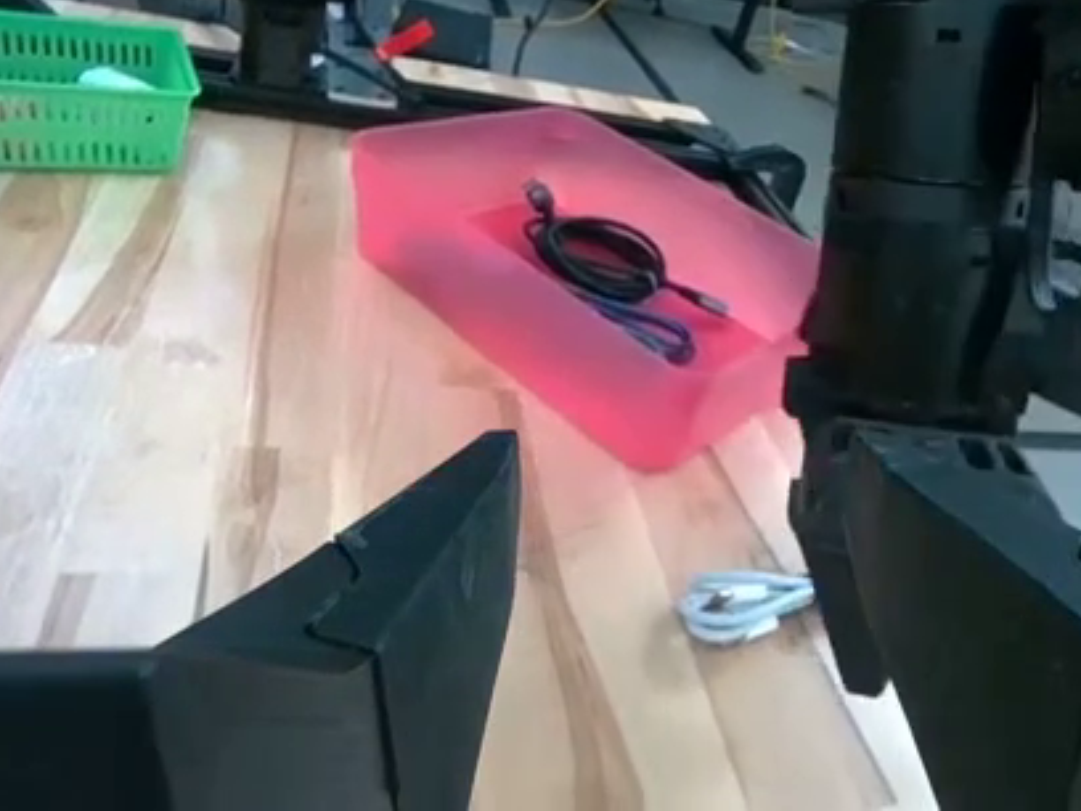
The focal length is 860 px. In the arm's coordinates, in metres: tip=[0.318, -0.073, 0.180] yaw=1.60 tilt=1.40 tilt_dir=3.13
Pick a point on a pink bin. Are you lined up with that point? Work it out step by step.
Pink bin: at (430, 218)
Where the gripper would land if lowered straight down: below the picture
Gap right in the picture ≈ -0.081 m
Gap up in the picture ≈ 0.315 m
Picture right, in the arm's axes = (cos(yaw), sin(yaw)) = (cos(1.60), sin(1.60)) = (-0.029, 1.000)
Picture up, in the arm's axes = (-sin(yaw), cos(yaw)) = (-1.000, -0.029)
Move = gap right × picture right + gap up × picture up = -0.081 × (-0.029, 1.000) + 0.315 × (-1.000, -0.029) = (-0.313, -0.090) m
Target = tip + move = (0.318, -0.073) + (-0.313, -0.090) = (0.005, -0.163) m
Distance to move = √((-0.313)² + (-0.090)²) = 0.326 m
Lined up (within 0.02 m)? 0.326 ≥ 0.02, so no
